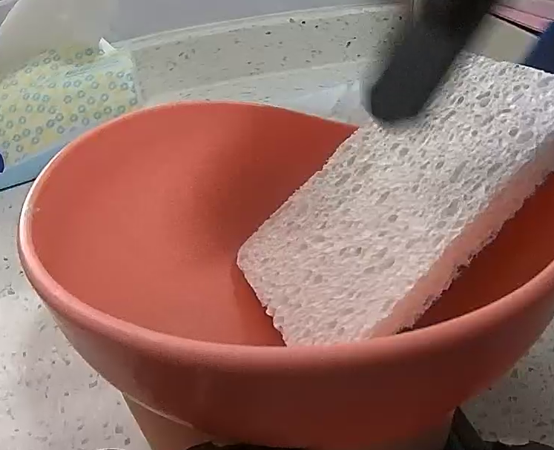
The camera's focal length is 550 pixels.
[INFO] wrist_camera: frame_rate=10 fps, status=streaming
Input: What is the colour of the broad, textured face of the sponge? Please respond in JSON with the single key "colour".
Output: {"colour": "white"}
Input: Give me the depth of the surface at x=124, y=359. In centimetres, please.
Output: 8.7cm
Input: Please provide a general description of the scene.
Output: A rounded, open container stands on a speckled countertop with a porous, rectangular sponge resting inside it. A dark, blurred object extends into view from the top of the image. A packet with a small repeating pattern lies in the background on the left.
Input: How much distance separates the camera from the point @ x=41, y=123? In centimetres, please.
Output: 31.1cm
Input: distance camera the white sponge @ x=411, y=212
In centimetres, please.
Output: 13.3cm
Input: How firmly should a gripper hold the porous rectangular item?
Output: Gently, as it compresses easily.
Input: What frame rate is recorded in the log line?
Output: The recorded frame rate is 10 fps.
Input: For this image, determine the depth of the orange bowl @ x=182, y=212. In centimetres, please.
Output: 17.5cm
